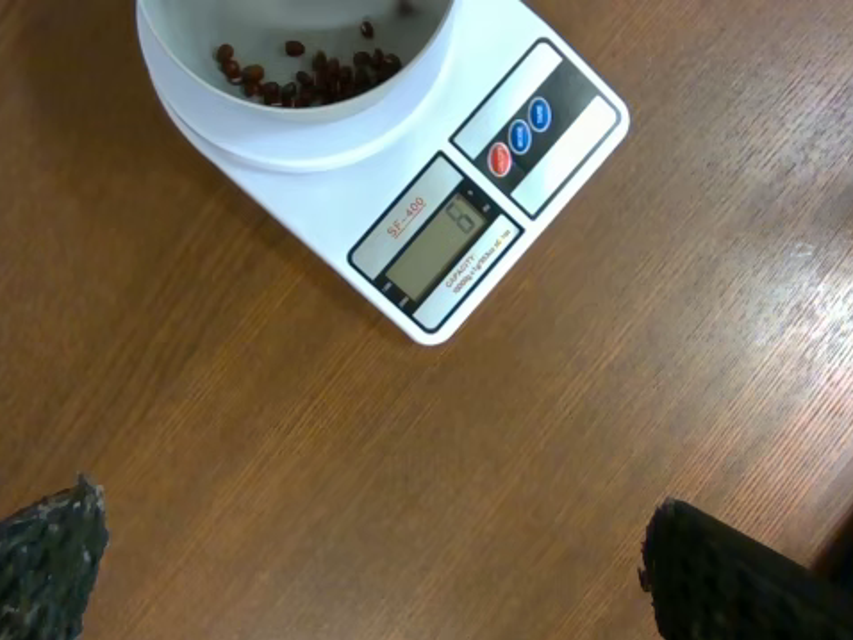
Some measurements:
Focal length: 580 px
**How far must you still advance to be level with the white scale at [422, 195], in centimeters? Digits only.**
19.8

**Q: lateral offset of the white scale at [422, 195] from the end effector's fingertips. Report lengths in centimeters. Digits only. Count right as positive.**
1.8

